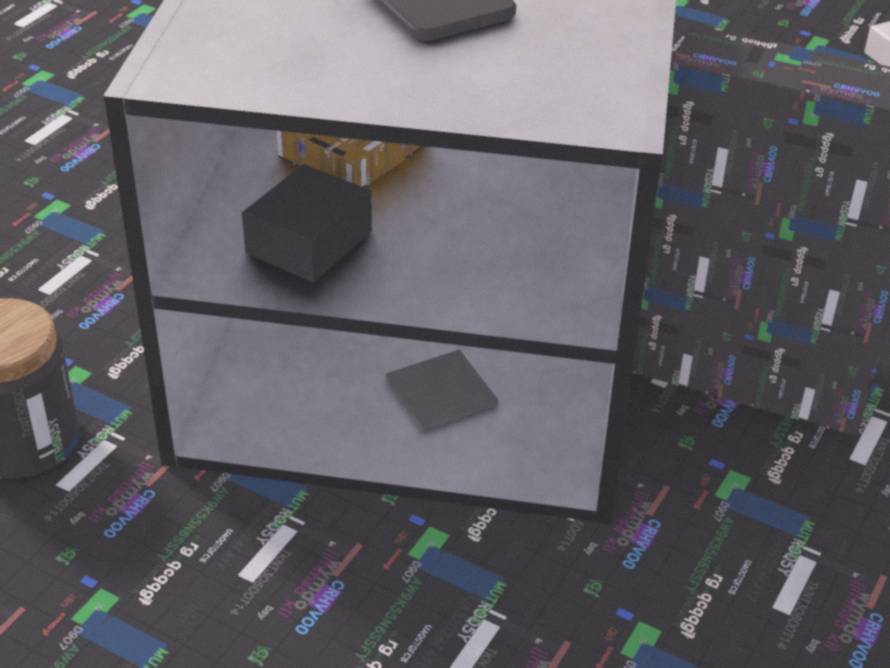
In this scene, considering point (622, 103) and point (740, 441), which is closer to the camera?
point (622, 103)

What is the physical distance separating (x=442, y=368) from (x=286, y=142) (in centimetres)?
20.6

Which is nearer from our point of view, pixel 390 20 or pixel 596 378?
pixel 390 20

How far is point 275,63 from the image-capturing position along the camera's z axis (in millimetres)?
879

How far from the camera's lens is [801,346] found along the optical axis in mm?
1052

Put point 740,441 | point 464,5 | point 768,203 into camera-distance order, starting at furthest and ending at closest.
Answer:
point 740,441
point 768,203
point 464,5

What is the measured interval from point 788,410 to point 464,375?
243 millimetres

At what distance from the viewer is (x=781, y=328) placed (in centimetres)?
104.9

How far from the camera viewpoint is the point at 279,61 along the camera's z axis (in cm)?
88.1

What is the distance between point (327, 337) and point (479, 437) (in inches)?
6.25

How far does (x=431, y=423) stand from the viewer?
106.2 cm

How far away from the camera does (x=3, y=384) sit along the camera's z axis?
3.203 ft

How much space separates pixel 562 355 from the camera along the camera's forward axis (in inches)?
36.25

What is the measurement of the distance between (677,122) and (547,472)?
25.9 centimetres

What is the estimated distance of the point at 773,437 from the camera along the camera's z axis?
1081 mm

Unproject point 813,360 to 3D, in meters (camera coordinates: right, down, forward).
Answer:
(0.265, 0.019, 1.055)

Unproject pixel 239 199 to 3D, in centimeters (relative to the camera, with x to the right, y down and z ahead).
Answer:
(-14.3, -9.4, 102.4)
